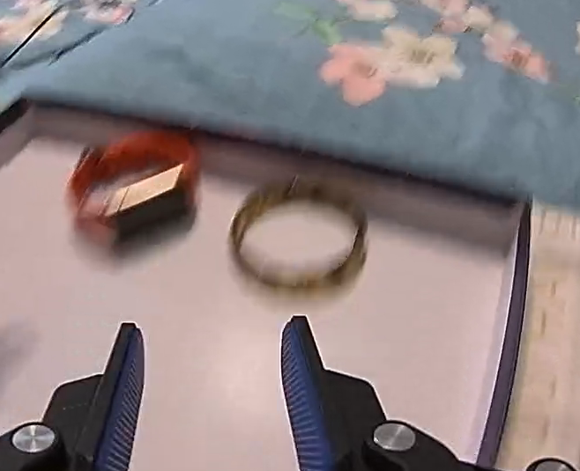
Looking through the camera, the spot at x=457, y=349 is about 210 mm away.
The camera sees the spot at x=279, y=423 at a depth of 191 mm.
The distance between the camera and the spot at x=520, y=405 comes out to 192 mm.
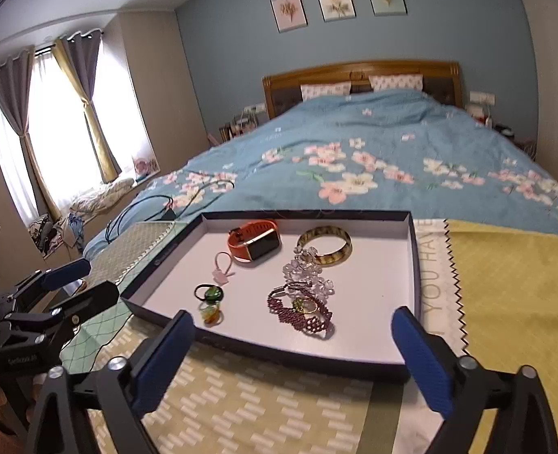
Looking through the camera, the spot at x=234, y=80 is about 2358 mm away.
The camera sees the spot at x=412, y=130 at a depth of 1025 mm.
The distance between the camera and the spot at x=206, y=358 comes out to 192 mm.
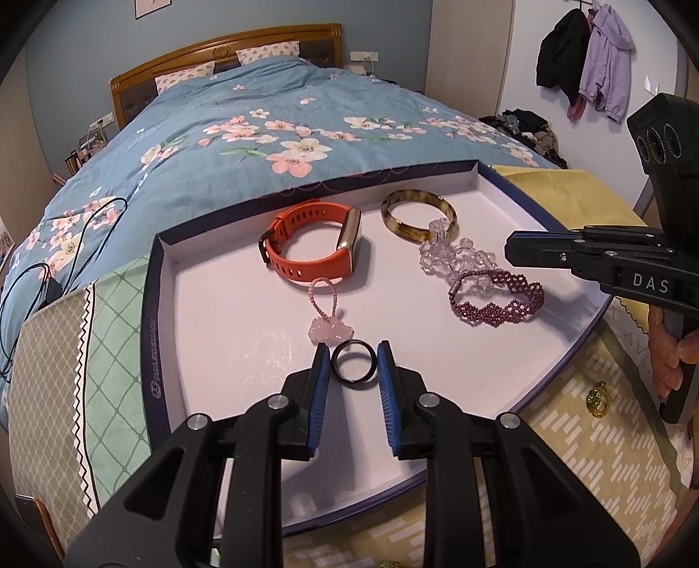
Looking through the camera, the spot at x=285, y=143 is about 448 mm away.
The camera sees the spot at x=403, y=473 at a depth of 97 mm.
The distance between the camera and the spot at x=545, y=281 comes out to 173 mm.
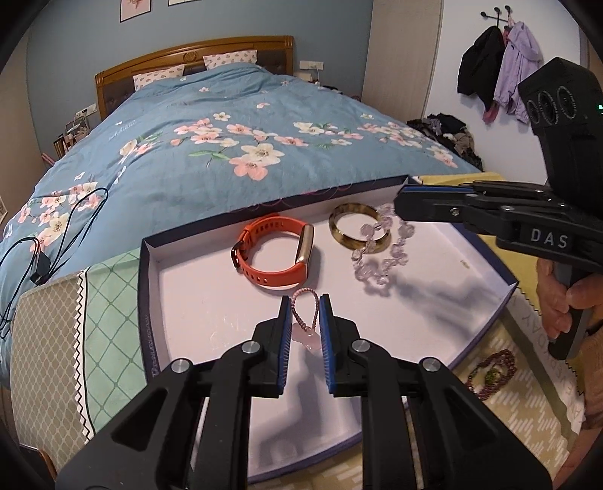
Looking through the camera, the spot at x=343, y=75 is about 1994 mm away.
The camera sees the spot at x=259, y=97 at a depth of 989 mm.
The distance between the camera and the spot at x=339, y=57 comes out to 1813 mm.
